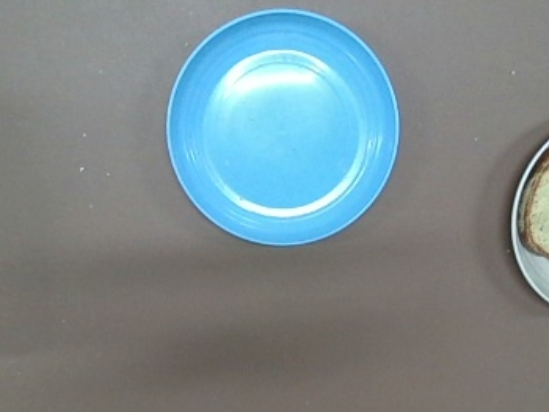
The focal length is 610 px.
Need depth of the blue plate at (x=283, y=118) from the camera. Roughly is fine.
Estimated at 53 cm.
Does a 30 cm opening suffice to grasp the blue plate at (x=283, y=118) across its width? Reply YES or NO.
YES
